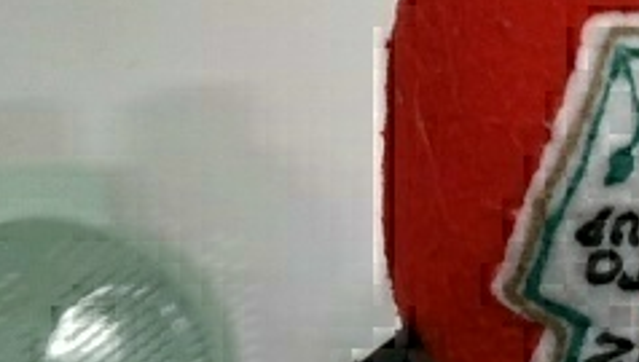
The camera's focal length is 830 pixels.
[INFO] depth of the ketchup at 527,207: 12.0 centimetres
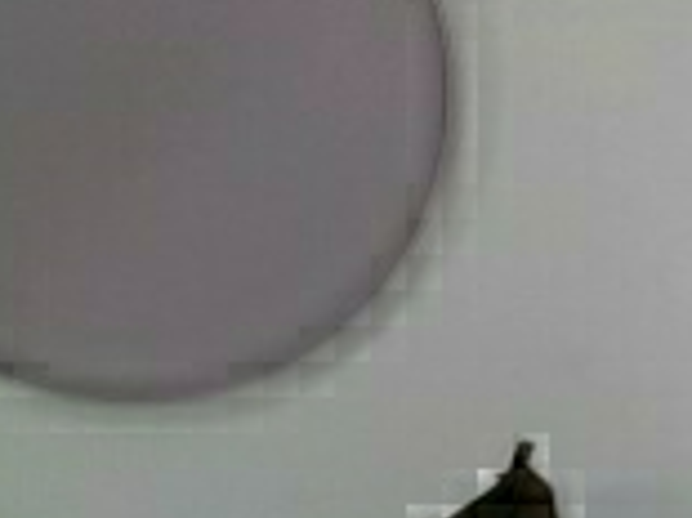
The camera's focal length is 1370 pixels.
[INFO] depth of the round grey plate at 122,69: 49.7 centimetres
